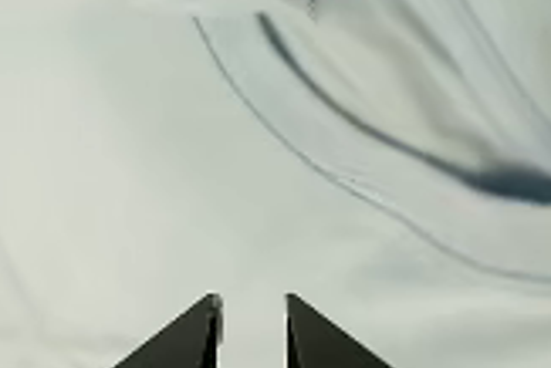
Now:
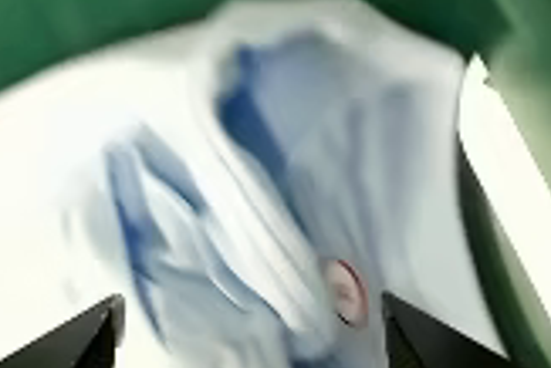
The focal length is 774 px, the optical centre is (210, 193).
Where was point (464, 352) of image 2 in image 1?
on the gripper
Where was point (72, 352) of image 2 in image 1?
on the gripper
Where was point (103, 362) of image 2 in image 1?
on the gripper
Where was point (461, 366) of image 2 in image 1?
on the gripper
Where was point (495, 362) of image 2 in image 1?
on the gripper
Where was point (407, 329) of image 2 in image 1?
on the gripper
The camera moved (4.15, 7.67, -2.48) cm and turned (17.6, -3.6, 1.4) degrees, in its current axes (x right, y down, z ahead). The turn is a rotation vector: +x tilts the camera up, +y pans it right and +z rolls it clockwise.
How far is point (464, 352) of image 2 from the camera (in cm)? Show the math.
Match in image 1: it moves with the camera, so can't triangulate
Depth by eye ≈ 13.1 cm
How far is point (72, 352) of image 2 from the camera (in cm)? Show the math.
Match in image 1: it moves with the camera, so can't triangulate
Depth by eye ≈ 13.6 cm
